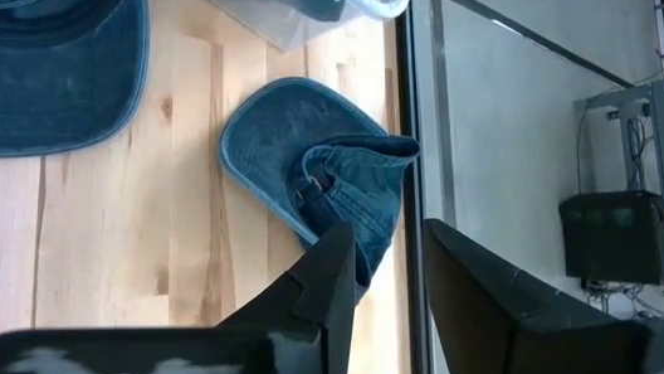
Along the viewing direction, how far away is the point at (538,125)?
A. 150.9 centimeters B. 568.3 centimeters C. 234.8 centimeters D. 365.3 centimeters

C. 234.8 centimeters

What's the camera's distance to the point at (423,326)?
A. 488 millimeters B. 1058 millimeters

A. 488 millimeters

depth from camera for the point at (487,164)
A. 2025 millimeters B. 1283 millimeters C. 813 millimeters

A. 2025 millimeters

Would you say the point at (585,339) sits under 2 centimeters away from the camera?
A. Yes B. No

B. No

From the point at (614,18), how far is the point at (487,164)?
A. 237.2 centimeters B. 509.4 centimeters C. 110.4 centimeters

A. 237.2 centimeters

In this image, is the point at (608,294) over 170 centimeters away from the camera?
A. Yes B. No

A. Yes

